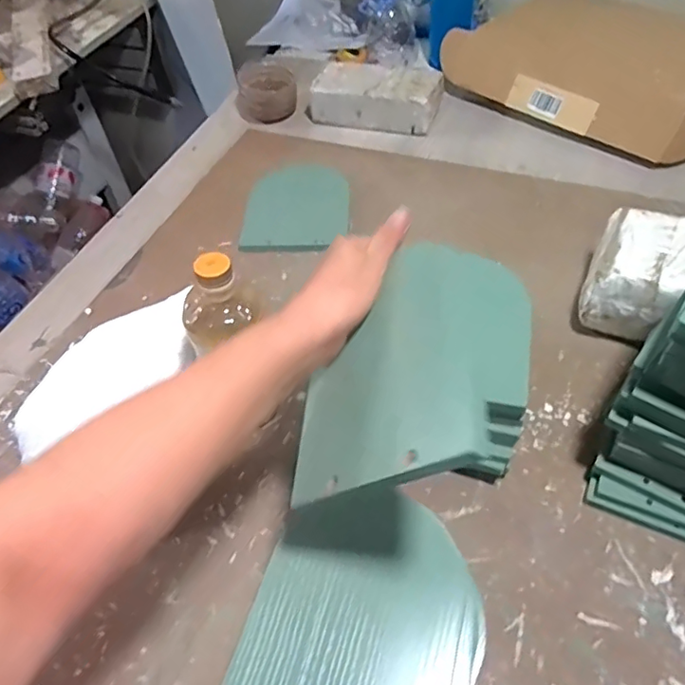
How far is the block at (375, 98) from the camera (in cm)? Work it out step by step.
Edge pixels: (309, 91), (441, 99)
True span: about 22.3 cm
Span in the image = sqrt((441 - 309)^2 + (99 - 91)^2) = 132 px
Focal length: about 560 px
Distance from the camera = focal length * true span / span in the image = 560 * 22.3 / 132 = 94.6 cm
